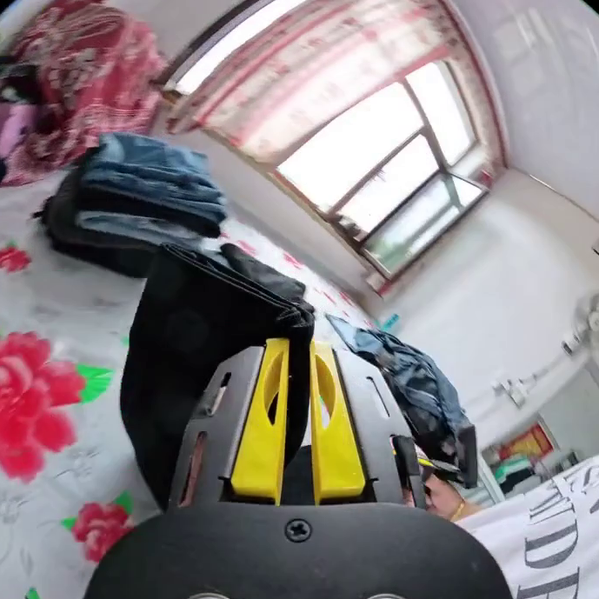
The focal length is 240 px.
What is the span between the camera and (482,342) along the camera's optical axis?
6.839ft

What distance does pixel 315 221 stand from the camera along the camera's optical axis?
2.540 m

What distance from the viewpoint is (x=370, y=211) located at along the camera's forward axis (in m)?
2.888

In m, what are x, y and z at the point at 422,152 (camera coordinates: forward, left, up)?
(2.512, -1.444, 1.835)

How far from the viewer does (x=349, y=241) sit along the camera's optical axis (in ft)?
9.646

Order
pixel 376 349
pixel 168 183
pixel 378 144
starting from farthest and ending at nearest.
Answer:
1. pixel 378 144
2. pixel 376 349
3. pixel 168 183

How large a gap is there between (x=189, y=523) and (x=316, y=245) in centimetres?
274.1

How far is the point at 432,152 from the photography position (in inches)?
96.72

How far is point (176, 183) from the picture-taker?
51.5 cm

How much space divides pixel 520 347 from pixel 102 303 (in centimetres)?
292.4

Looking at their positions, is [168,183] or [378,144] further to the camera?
[378,144]

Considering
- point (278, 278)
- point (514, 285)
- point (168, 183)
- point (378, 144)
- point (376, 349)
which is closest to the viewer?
point (168, 183)

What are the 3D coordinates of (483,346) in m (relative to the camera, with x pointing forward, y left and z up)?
(2.062, -1.896, -0.413)

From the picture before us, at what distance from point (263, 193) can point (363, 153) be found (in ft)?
3.995

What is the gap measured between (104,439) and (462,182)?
3618mm

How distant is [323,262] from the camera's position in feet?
9.298

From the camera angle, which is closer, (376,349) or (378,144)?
(376,349)

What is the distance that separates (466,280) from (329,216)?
171.3cm

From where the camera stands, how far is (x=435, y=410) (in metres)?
1.032

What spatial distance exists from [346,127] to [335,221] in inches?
42.13

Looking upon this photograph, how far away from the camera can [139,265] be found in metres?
0.561

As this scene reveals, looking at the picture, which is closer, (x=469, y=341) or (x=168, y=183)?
(x=168, y=183)

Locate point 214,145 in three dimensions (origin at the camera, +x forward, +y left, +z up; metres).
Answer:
(1.837, 0.717, 1.331)
